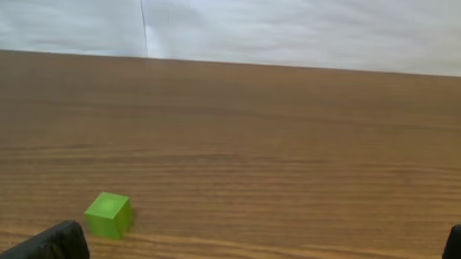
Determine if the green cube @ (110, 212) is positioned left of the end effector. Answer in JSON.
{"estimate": true}
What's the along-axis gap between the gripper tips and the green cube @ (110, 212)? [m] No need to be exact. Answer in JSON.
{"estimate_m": 0.14}
